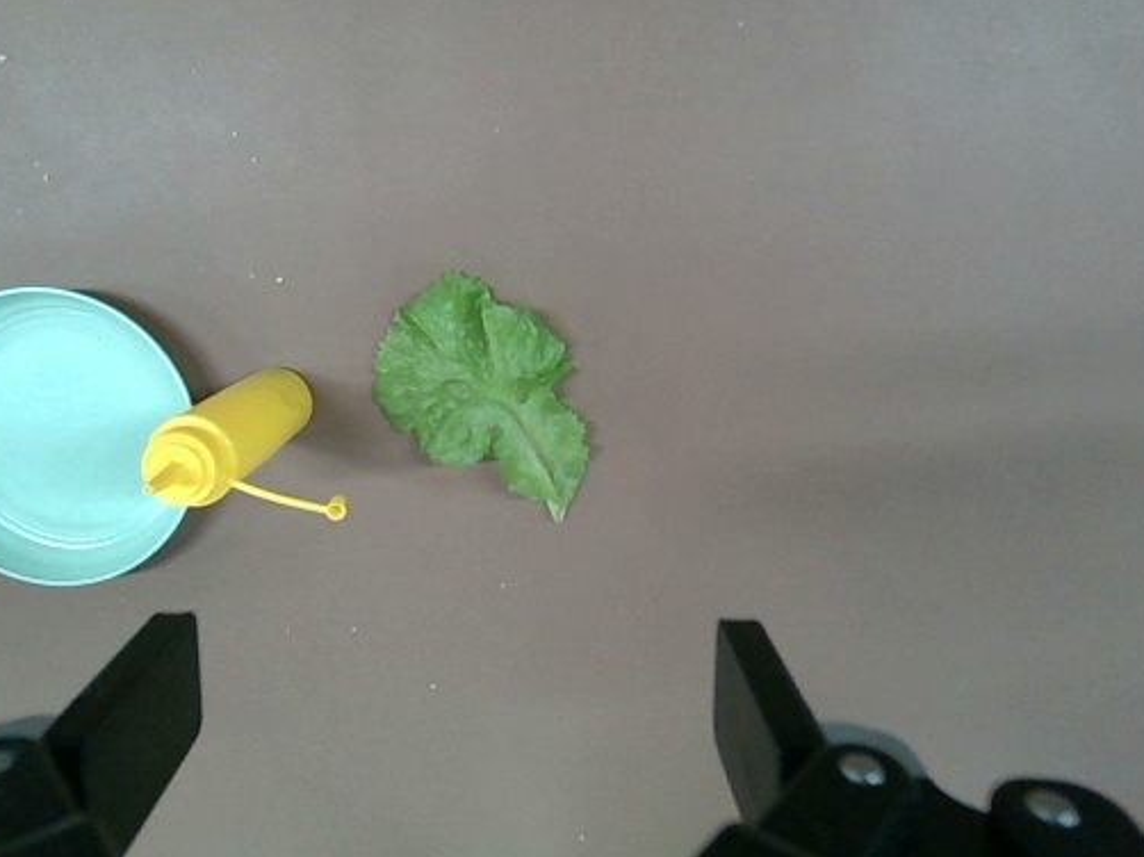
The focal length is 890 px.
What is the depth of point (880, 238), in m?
0.542
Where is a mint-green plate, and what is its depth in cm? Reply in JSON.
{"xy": [39, 393], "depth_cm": 57.9}
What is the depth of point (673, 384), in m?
0.562
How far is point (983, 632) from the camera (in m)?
0.572
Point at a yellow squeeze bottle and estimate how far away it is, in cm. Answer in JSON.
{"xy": [201, 456], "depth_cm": 42.8}
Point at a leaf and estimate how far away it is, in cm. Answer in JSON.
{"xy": [468, 365], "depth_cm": 55.6}
